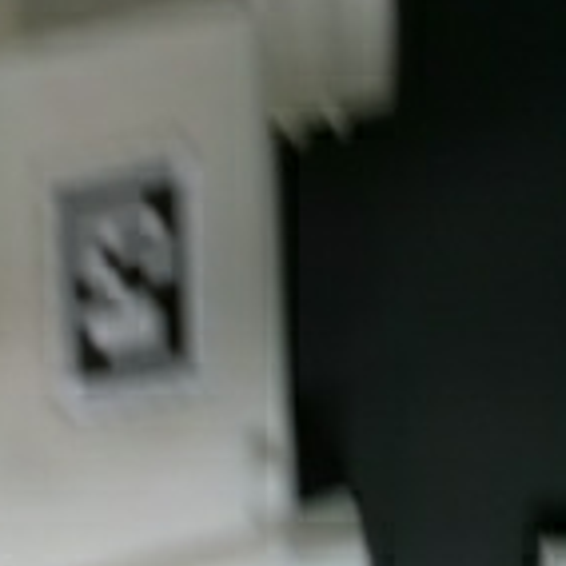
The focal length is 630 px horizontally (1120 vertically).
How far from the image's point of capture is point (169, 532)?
0.373ft

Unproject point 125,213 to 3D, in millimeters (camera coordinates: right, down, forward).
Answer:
(-27, -7, 111)

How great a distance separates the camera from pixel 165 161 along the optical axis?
111mm

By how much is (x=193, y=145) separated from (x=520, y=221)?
95 mm

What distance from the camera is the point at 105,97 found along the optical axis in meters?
0.111

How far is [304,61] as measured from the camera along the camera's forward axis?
12.4 centimetres

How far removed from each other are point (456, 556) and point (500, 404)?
1.01 inches

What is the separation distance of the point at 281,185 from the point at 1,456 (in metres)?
0.078

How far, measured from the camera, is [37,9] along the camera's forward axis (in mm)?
163

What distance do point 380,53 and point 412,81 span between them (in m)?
0.040

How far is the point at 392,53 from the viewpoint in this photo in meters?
0.164

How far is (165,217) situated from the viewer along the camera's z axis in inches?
4.39

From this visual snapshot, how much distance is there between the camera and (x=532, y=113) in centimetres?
16.4

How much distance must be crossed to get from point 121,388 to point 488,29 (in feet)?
0.354

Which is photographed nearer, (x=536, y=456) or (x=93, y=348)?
(x=93, y=348)

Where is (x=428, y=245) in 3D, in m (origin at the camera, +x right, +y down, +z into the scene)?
(0.038, -0.006, 0.165)

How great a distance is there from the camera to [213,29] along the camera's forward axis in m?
0.110

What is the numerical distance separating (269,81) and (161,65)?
23 mm

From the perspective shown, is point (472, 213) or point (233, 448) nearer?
point (233, 448)

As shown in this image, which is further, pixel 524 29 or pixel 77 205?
pixel 524 29

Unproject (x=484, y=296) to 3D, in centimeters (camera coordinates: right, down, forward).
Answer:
(5.3, 0.2, 16.5)
